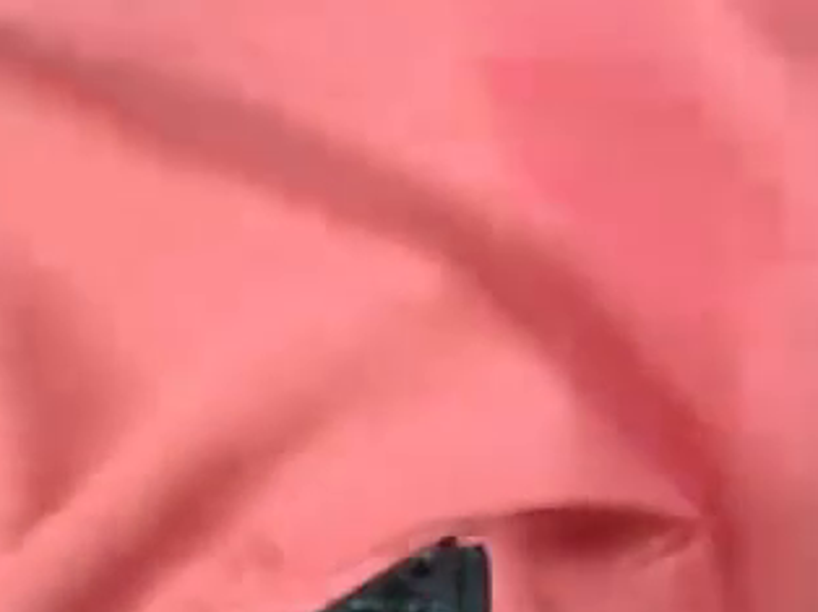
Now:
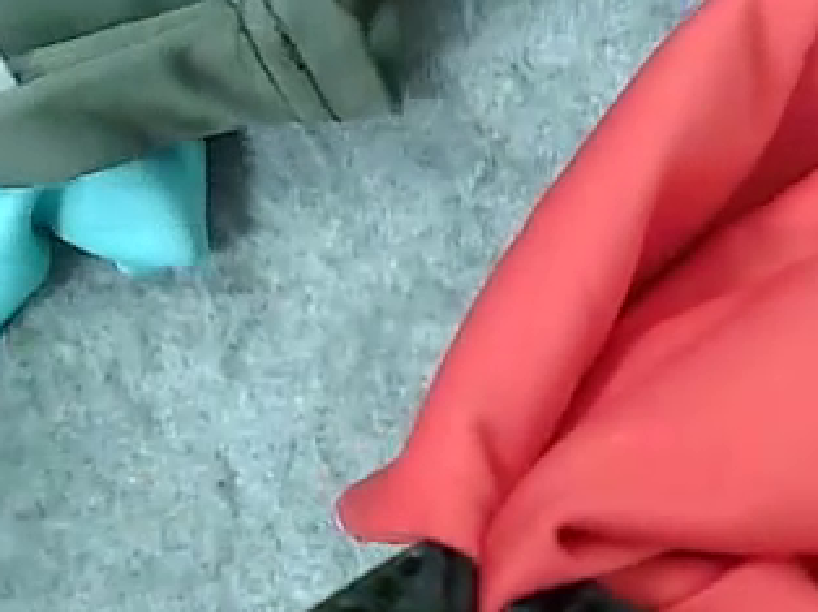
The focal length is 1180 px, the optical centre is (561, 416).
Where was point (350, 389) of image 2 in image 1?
out of view
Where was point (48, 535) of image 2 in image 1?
out of view
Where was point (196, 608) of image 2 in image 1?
out of view
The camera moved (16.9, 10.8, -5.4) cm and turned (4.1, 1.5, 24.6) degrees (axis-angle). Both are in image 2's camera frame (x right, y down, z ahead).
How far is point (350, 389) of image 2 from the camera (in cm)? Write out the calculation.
Same point in image 1: out of view, so can't triangulate
Depth by eye ≈ 26.5 cm
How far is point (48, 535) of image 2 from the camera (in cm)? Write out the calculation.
Same point in image 1: out of view, so can't triangulate
Depth by eye ≈ 26.9 cm
